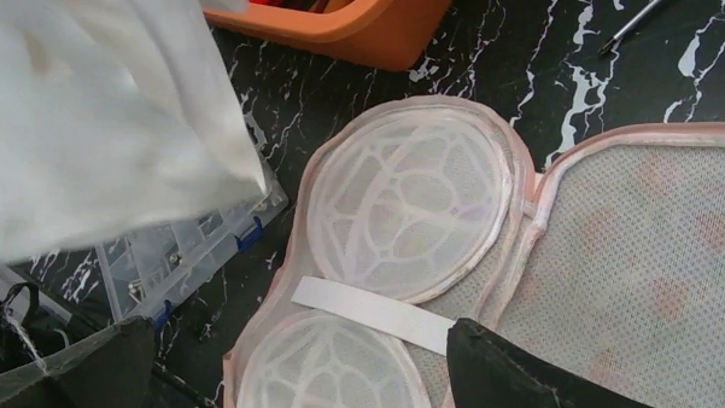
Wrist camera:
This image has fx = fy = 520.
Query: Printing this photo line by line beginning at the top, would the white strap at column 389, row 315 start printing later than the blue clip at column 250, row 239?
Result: Yes.
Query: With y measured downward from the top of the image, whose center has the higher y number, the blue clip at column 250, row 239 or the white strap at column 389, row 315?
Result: The white strap.
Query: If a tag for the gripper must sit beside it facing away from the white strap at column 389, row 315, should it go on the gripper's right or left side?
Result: Left.
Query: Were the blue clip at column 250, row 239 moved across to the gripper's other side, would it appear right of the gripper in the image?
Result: Yes.
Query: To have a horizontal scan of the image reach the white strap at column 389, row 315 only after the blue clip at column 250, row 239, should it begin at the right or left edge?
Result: Left.
